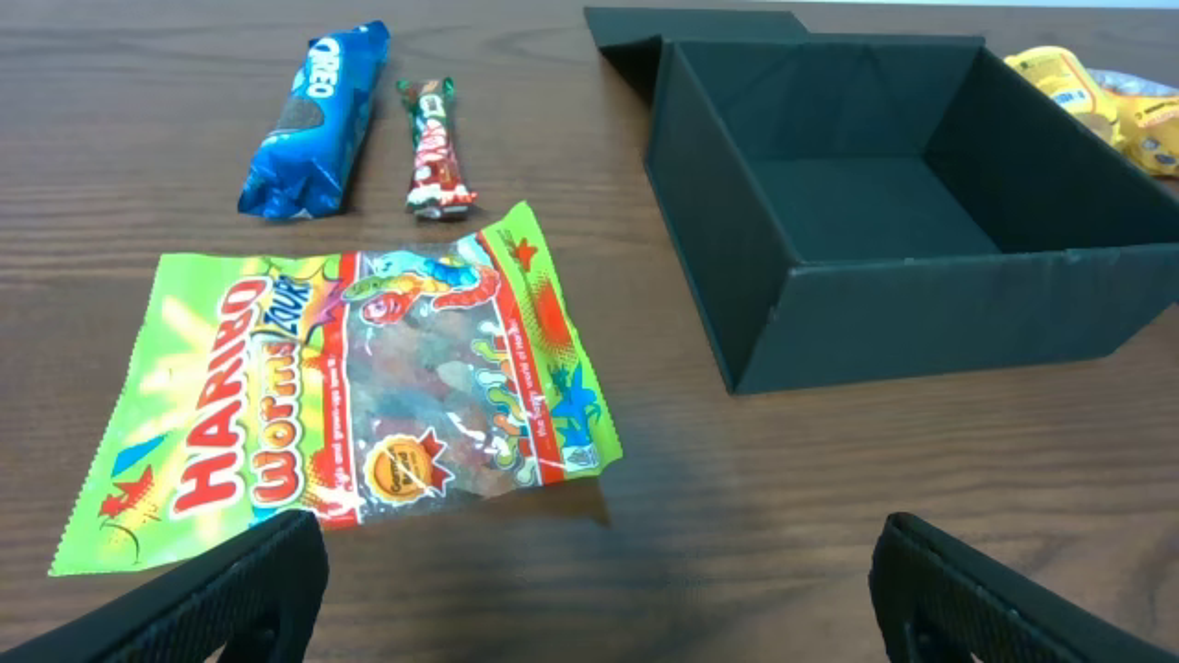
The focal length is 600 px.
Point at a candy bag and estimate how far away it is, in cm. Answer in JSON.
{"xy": [361, 389], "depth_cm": 23.0}
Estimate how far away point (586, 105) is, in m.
0.420
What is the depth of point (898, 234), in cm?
34.9
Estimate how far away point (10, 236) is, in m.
0.293
